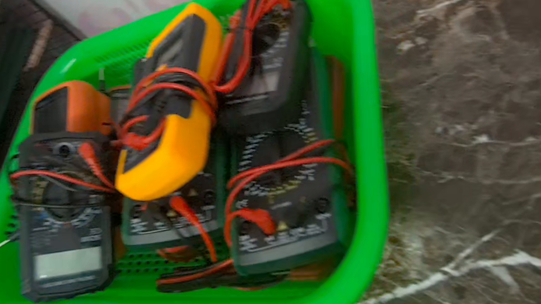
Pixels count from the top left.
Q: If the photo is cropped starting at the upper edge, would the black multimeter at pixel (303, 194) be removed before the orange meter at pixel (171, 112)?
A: No.
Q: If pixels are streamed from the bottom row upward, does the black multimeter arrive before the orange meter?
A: Yes.
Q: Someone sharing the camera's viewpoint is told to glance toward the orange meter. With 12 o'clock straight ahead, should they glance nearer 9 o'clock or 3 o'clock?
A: 9 o'clock.
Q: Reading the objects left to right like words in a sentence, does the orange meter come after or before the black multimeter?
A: Before.
